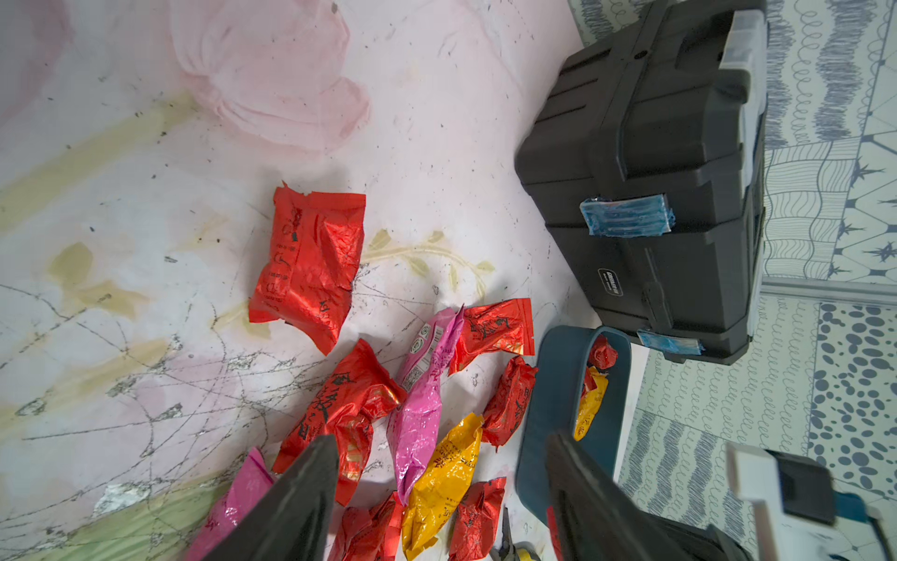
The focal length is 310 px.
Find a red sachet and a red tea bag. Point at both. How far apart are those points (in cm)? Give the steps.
Red sachet: at (303, 289), depth ~ 17.7 cm
Red tea bag: at (506, 407), depth ~ 31.9 cm
Offset across the image ~ 18.6 cm
Depth offset = 31.9 - 17.7 = 14.2 cm
Straight-line distance = sqrt(offset across the image**2 + depth offset**2) = sqrt(18.6**2 + 14.2**2) = 23.4 cm
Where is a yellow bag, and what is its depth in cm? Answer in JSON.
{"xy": [440, 487], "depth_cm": 26.8}
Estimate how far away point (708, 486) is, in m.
0.642
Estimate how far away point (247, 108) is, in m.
0.182
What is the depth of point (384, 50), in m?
0.236
